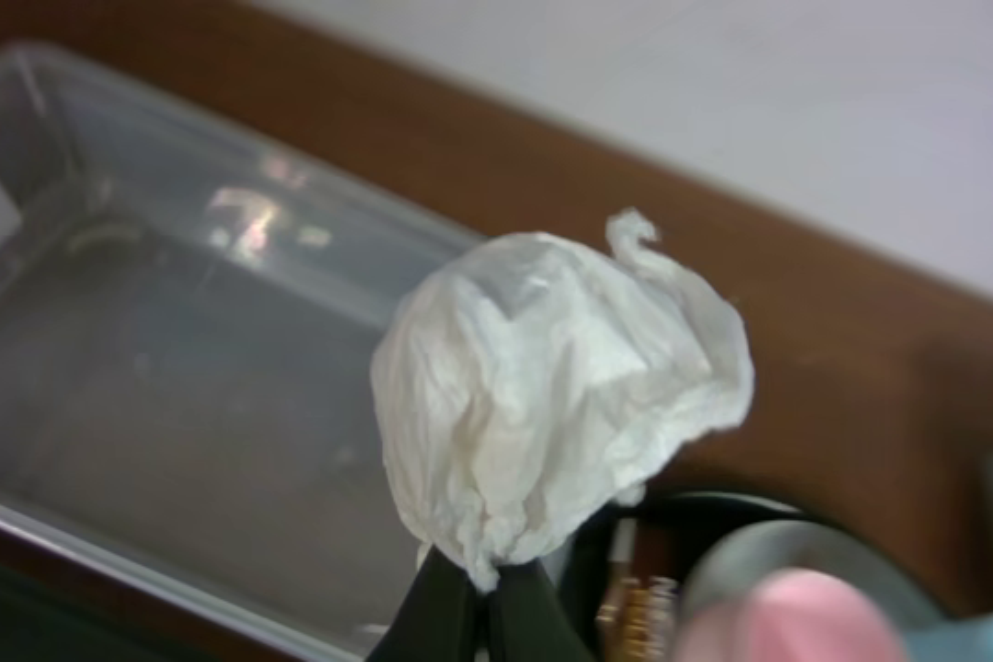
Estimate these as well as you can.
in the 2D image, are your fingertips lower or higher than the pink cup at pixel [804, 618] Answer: higher
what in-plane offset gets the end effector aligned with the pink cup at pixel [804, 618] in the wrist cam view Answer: 14.1 cm right; 15.7 cm down
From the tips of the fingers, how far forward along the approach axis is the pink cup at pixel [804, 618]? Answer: 10.9 cm
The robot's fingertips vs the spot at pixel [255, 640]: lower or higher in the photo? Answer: higher
